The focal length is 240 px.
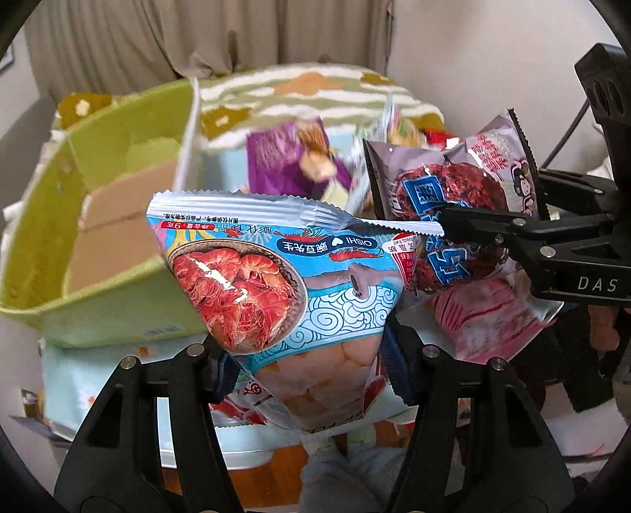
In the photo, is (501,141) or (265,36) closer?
(501,141)

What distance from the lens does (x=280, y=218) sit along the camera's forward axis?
3.06 inches

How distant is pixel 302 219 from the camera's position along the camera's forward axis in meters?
0.079

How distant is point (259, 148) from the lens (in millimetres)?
257

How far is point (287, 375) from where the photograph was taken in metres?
0.071

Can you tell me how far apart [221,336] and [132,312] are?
11.5 cm

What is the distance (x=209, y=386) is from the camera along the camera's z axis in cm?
6.0

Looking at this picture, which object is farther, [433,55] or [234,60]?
[234,60]

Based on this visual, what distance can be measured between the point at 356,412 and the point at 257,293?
70 millimetres

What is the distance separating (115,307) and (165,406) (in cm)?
11.5

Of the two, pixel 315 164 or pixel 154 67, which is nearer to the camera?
pixel 315 164

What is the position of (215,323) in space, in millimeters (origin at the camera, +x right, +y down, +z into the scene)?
(-30, 25, 67)

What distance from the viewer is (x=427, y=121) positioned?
0.733m

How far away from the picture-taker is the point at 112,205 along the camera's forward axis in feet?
0.868

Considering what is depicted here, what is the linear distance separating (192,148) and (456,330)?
260 millimetres

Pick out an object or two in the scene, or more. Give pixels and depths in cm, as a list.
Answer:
- blue shrimp-cracker bag [276, 284]: 7.1 cm
- pink bag [493, 320]: 14.4 cm
- green box [118, 316]: 12.4 cm

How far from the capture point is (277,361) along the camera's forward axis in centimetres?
6.9

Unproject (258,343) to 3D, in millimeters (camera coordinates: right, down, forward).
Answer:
(-17, 30, 68)
